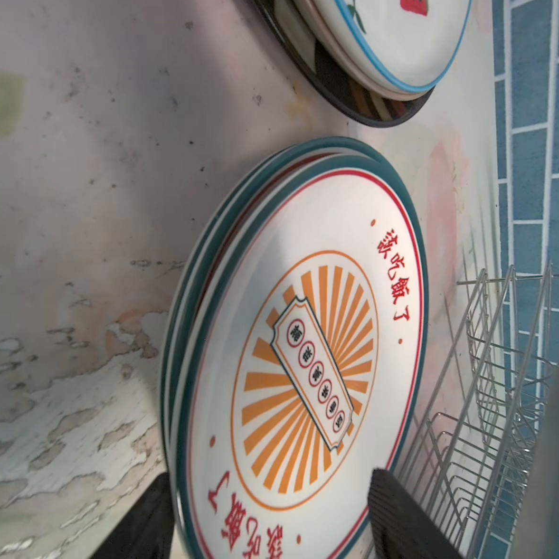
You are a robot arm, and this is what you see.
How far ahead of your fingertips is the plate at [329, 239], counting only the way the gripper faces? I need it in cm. ~8.4 cm
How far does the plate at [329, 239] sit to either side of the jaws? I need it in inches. right: 1.1 in
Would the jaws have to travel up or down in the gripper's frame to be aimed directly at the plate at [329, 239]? up
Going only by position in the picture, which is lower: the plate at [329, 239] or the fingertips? the fingertips
